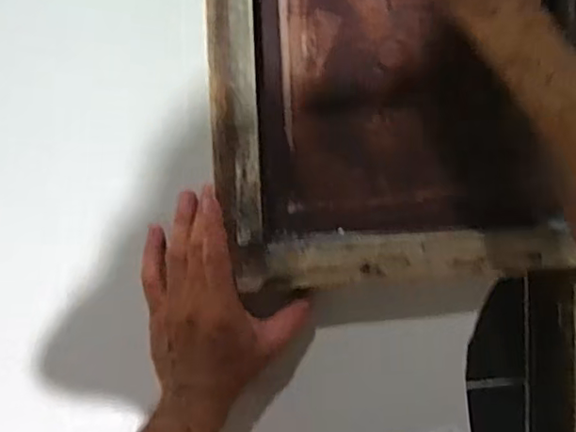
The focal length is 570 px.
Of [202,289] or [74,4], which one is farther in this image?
[74,4]

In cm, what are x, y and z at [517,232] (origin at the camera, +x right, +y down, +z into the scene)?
(20.5, 1.5, 48.9)

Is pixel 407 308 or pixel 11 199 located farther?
pixel 11 199

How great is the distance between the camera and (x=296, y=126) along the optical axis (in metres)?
0.501

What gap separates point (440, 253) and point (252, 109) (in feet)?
0.649

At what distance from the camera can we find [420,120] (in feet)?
1.632

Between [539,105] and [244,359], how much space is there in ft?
1.016

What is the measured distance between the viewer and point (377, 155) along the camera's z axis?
50.2cm

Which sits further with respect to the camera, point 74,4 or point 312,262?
point 74,4

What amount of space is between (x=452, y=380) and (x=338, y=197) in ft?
0.659

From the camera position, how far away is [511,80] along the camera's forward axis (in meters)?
0.343

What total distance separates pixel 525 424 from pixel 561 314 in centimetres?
10.7

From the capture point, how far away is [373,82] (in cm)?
48.9

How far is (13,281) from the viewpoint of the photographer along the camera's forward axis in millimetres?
620

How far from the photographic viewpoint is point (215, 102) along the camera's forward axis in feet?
1.533

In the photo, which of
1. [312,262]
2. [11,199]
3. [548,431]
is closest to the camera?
[312,262]

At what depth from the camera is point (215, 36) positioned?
17.87 inches

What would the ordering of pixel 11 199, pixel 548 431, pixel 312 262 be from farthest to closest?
1. pixel 11 199
2. pixel 548 431
3. pixel 312 262

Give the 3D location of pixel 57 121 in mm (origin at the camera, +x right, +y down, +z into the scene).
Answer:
(-220, -98, 611)

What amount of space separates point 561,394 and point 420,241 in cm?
21.5

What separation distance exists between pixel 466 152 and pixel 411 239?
0.095 metres

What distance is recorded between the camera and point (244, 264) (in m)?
0.485

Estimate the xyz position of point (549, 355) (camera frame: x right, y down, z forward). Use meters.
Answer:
(0.249, 0.131, 0.533)
